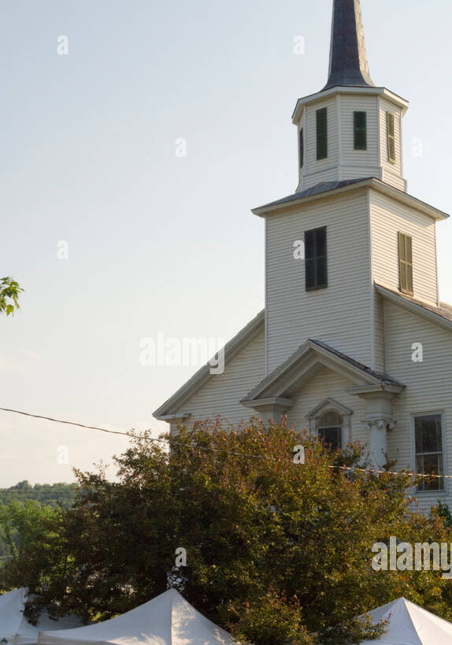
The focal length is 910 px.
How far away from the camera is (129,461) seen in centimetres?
1896

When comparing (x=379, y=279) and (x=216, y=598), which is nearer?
(x=216, y=598)

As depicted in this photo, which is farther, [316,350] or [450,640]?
[316,350]

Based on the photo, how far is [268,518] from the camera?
1762cm

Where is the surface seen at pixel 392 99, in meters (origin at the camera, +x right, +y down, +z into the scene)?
(5.54, -7.41, 31.31)

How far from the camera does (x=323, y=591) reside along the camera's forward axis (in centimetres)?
1675

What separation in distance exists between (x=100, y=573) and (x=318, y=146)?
17.6 metres

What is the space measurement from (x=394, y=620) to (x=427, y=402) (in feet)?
36.6

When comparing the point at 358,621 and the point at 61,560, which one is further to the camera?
the point at 61,560

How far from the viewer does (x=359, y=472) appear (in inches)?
858

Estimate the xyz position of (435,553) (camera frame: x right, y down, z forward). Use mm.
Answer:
(4759, 5231, 20530)

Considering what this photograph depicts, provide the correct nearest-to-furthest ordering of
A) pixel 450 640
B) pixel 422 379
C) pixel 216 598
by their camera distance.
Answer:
pixel 450 640, pixel 216 598, pixel 422 379

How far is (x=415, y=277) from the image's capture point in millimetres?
29763

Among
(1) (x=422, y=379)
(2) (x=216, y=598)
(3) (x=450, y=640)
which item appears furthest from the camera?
(1) (x=422, y=379)

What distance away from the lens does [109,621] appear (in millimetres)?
15604

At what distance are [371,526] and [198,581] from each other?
369 cm

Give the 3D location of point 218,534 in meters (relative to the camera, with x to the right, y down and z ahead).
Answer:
(-0.14, 4.10, 17.38)

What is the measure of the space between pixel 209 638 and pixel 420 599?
5.59 metres

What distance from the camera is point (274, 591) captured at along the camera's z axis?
53.1 feet

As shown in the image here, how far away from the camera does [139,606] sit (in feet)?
52.8

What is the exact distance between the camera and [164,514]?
17622mm

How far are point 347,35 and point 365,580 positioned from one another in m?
21.4

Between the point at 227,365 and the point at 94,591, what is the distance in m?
14.3
